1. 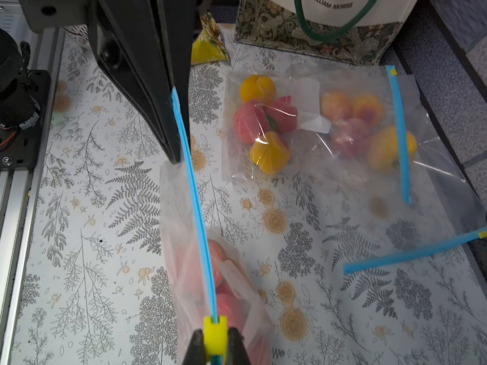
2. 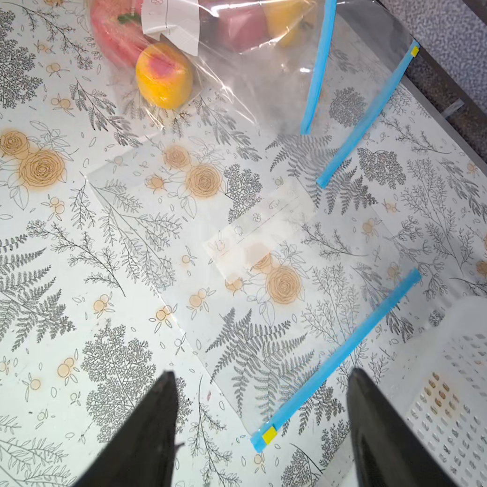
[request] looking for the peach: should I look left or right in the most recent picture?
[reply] Left.
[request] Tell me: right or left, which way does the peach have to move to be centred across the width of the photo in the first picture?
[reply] Left.
